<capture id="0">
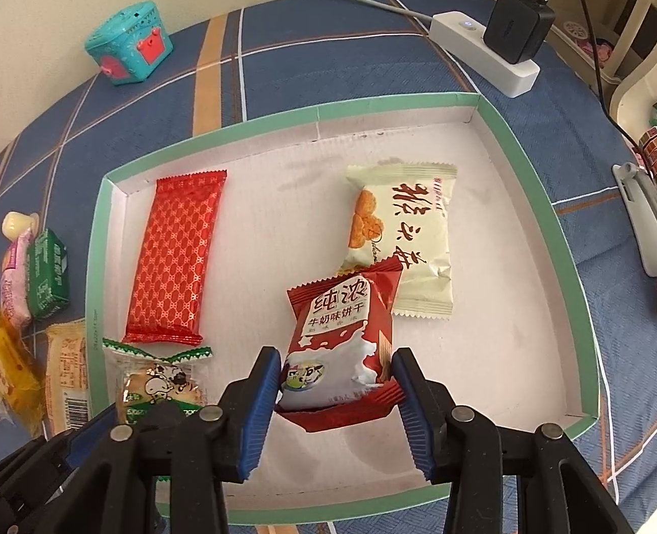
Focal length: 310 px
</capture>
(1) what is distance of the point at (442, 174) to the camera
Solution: 17.2 cm.
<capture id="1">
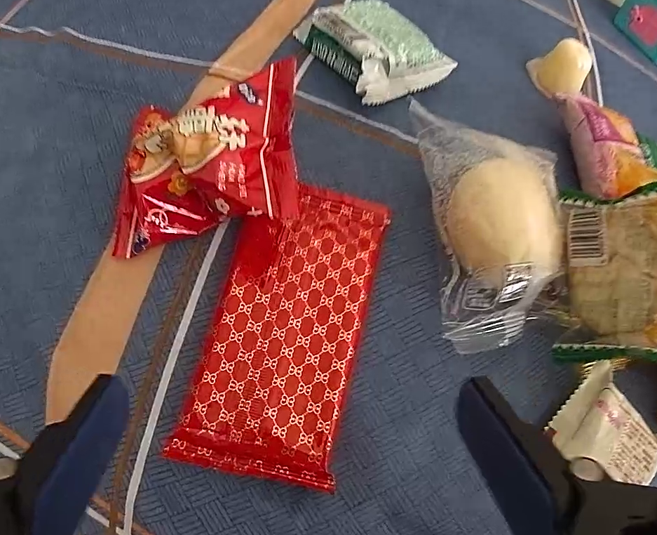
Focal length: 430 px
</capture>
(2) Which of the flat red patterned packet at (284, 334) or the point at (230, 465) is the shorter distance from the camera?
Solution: The point at (230, 465).
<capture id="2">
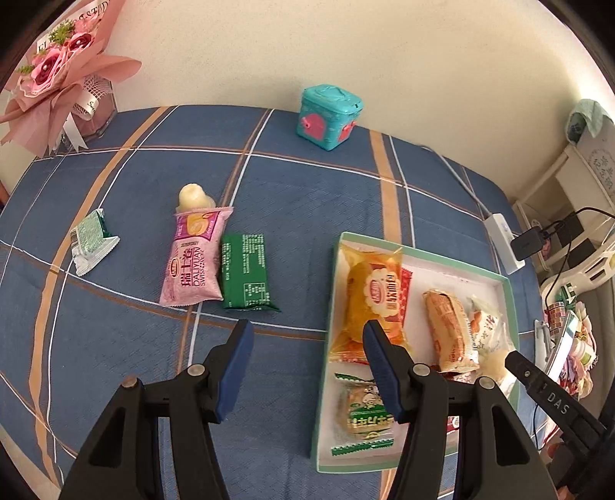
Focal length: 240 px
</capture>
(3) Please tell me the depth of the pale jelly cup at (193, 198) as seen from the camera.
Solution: 22.2 cm.
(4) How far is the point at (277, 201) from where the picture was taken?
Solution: 27.4 cm.
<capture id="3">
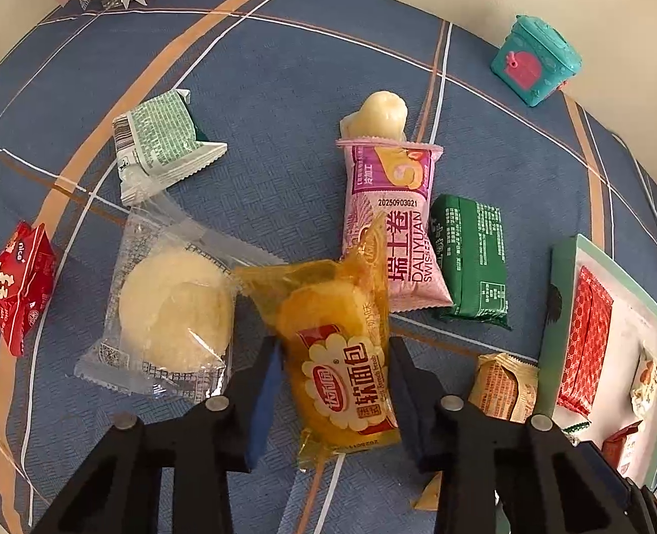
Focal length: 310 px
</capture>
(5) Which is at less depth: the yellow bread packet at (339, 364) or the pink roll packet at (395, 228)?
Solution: The yellow bread packet.
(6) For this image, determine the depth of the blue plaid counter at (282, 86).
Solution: 20.1 cm.
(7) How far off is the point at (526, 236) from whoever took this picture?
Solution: 20.0 cm.
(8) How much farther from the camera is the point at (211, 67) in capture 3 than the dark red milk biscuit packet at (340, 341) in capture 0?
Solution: 8.4 cm.
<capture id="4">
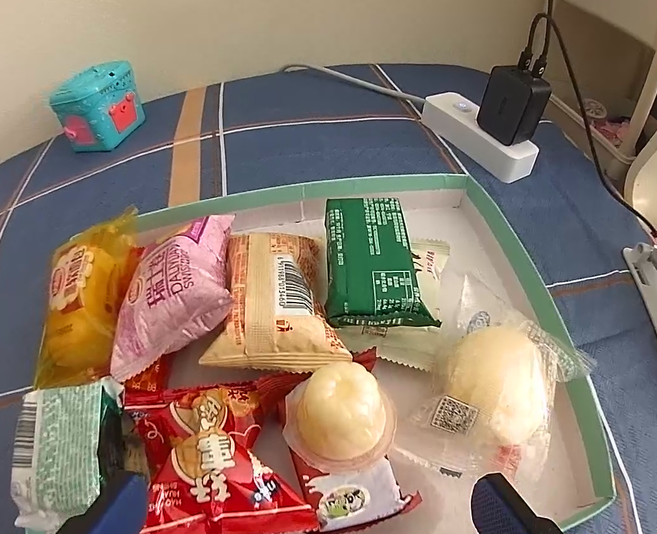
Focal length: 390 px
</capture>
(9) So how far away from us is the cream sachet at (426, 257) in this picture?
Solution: 22.9 cm.
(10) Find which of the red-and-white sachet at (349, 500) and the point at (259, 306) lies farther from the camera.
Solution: The point at (259, 306).
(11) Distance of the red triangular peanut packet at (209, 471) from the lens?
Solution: 12.2 cm.
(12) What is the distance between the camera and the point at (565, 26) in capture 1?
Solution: 29.6 cm.
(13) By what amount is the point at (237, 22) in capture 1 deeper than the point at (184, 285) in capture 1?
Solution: 6.4 cm.
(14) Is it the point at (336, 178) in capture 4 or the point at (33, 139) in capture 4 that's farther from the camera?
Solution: The point at (33, 139) in capture 4.
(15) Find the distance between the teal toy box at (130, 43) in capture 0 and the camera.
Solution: 21.8 cm.
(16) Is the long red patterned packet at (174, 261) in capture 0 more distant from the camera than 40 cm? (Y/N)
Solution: N.
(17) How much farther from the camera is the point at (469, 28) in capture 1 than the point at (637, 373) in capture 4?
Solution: 6.0 cm.
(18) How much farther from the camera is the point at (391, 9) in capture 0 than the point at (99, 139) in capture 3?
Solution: 10.0 cm.
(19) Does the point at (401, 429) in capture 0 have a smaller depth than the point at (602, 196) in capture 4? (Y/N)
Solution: Y.
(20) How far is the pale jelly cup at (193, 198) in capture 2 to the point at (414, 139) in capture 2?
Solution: 43.7 cm.
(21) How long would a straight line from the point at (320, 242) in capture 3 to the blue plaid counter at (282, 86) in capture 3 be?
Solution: 12.6 cm.
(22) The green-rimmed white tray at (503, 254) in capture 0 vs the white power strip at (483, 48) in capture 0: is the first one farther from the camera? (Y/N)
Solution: N.
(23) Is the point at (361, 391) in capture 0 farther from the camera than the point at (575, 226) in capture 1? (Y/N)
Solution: N.
